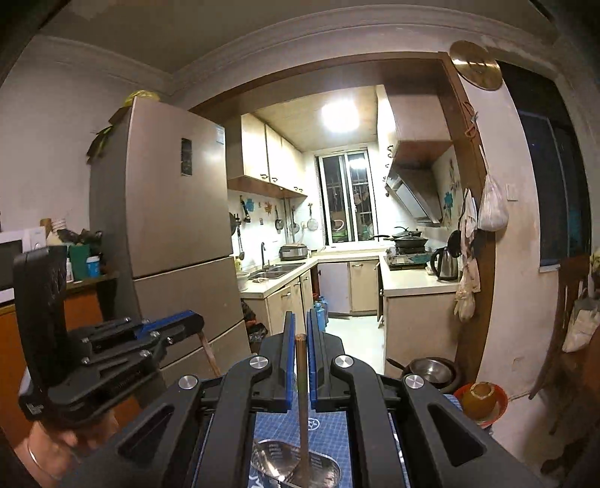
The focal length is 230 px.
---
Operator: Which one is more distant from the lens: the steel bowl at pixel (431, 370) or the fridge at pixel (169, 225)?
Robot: The steel bowl.
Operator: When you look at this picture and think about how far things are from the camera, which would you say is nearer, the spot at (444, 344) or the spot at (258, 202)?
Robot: Looks like the spot at (444, 344).
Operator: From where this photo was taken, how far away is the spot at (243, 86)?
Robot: The camera is 1.12 m from the spot at (243, 86).
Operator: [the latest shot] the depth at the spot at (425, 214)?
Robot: I'd say 1.85 m.
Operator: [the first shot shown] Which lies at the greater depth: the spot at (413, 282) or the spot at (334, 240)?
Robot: The spot at (334, 240), I'd say.
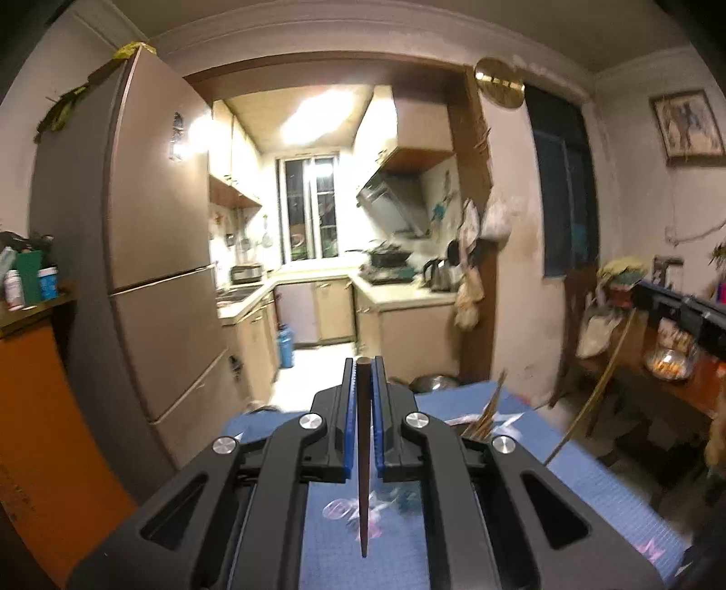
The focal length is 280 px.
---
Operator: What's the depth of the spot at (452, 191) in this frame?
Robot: It's 1.62 m away.
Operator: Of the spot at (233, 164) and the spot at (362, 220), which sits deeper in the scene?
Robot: Looks like the spot at (362, 220).
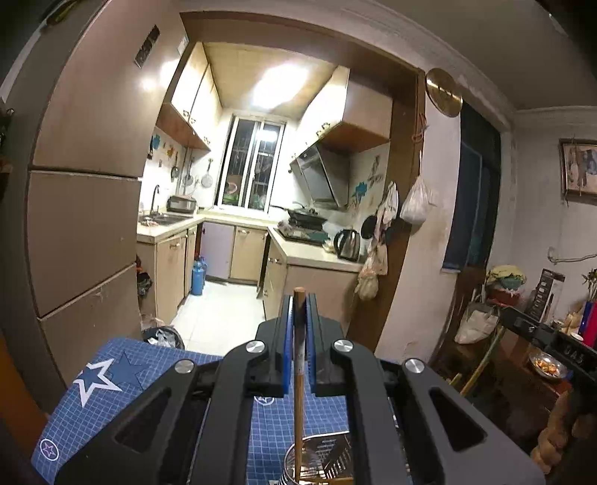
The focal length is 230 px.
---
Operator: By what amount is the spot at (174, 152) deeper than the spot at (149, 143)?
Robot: 1.57 m, approximately.
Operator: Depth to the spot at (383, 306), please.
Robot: It's roughly 1.26 m from the lens.
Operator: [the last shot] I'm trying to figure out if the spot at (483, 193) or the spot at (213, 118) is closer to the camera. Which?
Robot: Looks like the spot at (483, 193).
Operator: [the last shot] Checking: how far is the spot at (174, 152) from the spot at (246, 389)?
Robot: Close to 2.92 m.
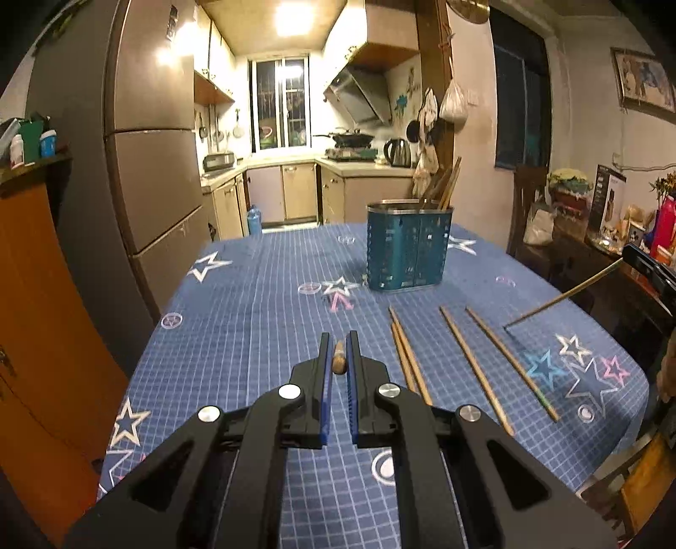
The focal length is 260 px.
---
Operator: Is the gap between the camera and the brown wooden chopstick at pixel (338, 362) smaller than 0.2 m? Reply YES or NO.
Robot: YES.
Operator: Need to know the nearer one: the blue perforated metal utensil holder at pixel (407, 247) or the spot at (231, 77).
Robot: Pretty sure it's the blue perforated metal utensil holder at pixel (407, 247).
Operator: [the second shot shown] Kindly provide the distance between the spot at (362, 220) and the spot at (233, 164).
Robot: Best guess: 1.77 m.
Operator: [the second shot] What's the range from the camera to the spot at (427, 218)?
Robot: The spot at (427, 218) sits about 2.10 m away.
